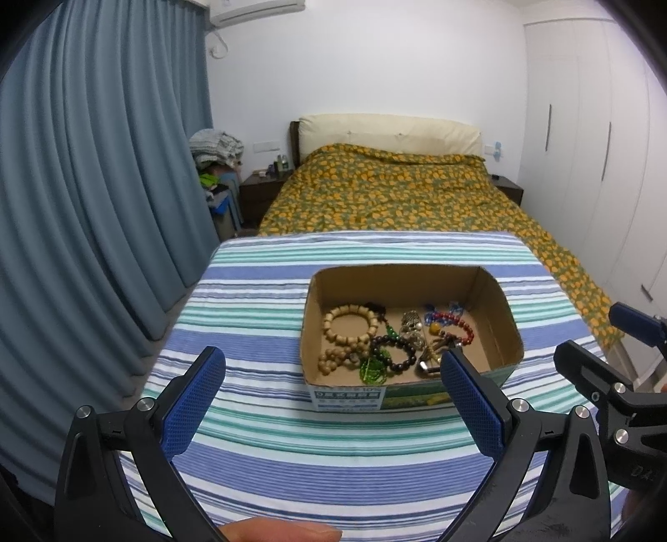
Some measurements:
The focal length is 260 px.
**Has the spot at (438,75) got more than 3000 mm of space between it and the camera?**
No.

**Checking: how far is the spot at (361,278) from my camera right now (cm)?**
41.1 cm from the camera.

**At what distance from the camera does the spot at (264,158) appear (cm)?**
It's roughly 223.9 cm from the lens.

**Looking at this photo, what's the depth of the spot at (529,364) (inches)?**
Roughly 12.4 in from the viewpoint.

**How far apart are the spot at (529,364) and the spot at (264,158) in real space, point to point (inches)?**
About 98.5 in apart.

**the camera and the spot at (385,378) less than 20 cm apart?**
No.

